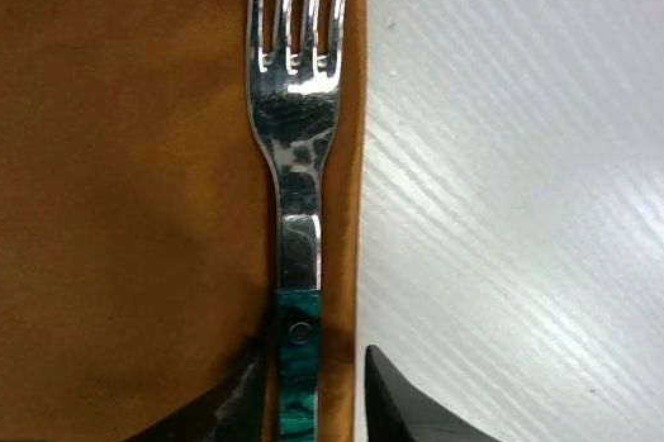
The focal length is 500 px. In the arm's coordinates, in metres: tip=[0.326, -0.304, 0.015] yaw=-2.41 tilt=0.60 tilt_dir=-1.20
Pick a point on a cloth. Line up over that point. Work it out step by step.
Cloth: pixel (89, 199)
Spot straight below the gripper: (309, 349)
Offset right in the image ~ -0.056 m
Offset up in the image ~ 0.047 m
Image right, in the arm's axes = (cos(yaw), sin(yaw)) = (cos(-2.41), sin(-2.41)) = (-0.744, -0.668)
Image up, in the arm's axes = (-sin(yaw), cos(yaw)) = (0.668, -0.744)
Move = offset right * image right + offset up * image up = -0.056 * (-0.744, -0.668) + 0.047 * (0.668, -0.744) = (0.073, 0.002) m
New position = tip + move = (0.326, -0.304) + (0.073, 0.002) = (0.399, -0.302) m
Length of the move = sqrt(0.073**2 + 0.002**2) = 0.073 m
Lined up already (within 0.02 m)? 0.073 >= 0.02, so no
